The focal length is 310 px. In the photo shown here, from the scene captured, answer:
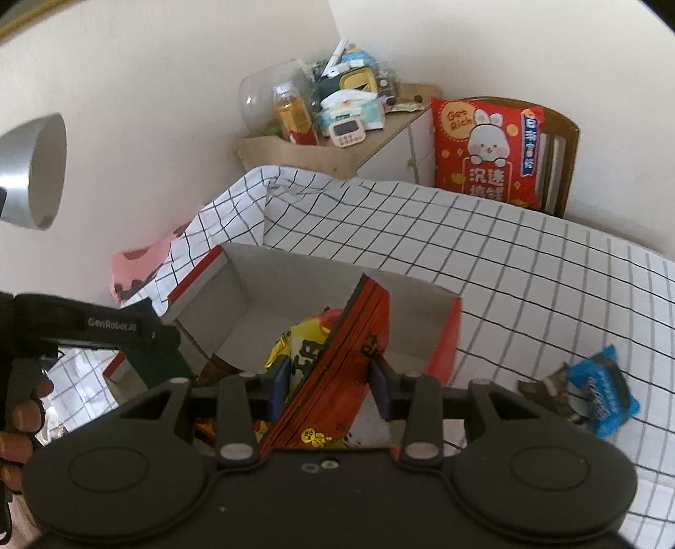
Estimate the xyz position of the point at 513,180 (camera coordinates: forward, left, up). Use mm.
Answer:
(789, -544, 320)

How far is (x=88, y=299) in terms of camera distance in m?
0.538

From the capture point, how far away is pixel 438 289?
0.228 meters

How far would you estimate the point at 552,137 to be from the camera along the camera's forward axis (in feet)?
2.259

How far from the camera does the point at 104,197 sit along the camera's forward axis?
51.5 cm

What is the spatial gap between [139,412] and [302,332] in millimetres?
79

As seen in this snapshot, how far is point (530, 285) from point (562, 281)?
0.160 ft

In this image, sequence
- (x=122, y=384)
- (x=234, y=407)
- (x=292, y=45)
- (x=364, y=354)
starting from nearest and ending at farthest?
(x=234, y=407), (x=364, y=354), (x=122, y=384), (x=292, y=45)

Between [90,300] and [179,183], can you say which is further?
[179,183]

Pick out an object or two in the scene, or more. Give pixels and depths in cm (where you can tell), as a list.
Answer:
- yellow snack bag [303,350]: 13.0 cm
- sheet [527,275]: 34.1 cm
- box [253,291]: 39.1 cm
- red-orange snack packet [349,359]: 12.1 cm
- blue snack packet [599,392]

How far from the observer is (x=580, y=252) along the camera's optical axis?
1.100 ft

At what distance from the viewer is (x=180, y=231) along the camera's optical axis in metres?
0.651

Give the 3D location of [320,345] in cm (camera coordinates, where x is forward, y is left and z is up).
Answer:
(13.0, 0.5, -2.4)

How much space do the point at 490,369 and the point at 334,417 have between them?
0.740ft

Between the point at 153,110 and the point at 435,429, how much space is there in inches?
29.85

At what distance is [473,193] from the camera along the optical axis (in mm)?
876

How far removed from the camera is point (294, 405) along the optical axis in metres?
0.108

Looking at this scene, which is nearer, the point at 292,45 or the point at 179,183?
the point at 179,183
